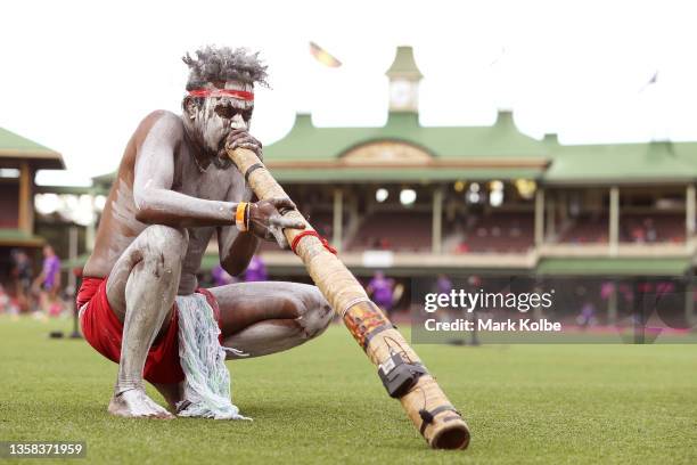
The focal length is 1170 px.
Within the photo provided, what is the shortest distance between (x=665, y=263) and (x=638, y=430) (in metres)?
41.5

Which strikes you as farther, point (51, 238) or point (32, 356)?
point (51, 238)

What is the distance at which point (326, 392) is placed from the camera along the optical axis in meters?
7.82

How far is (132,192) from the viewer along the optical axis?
18.0ft

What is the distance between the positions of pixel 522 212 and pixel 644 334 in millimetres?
31670

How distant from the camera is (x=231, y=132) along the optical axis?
5387 millimetres

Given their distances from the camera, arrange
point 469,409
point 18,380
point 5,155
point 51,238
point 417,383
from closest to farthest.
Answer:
point 417,383 < point 469,409 < point 18,380 < point 5,155 < point 51,238

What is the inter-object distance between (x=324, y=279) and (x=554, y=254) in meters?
43.8

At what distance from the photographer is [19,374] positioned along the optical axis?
896cm

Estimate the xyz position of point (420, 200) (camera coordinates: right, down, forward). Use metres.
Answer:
(3.19, -1.43, 51.41)

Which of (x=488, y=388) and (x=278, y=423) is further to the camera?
(x=488, y=388)

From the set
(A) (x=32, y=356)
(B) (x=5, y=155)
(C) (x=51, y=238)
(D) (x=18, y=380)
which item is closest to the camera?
(D) (x=18, y=380)

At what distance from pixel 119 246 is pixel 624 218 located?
150ft

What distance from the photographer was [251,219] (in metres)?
5.01

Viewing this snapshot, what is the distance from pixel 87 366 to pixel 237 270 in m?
5.10

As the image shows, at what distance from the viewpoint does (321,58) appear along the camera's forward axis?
45938mm

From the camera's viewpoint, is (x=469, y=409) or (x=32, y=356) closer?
(x=469, y=409)

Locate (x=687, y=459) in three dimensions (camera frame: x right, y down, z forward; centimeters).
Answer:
(128, 86, 441)

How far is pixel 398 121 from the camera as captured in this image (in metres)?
56.0

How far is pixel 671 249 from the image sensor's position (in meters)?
46.0

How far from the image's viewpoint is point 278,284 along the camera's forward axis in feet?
19.2

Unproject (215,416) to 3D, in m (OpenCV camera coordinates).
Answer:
(-0.60, 0.84, 5.31)

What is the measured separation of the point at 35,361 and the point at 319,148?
43155mm
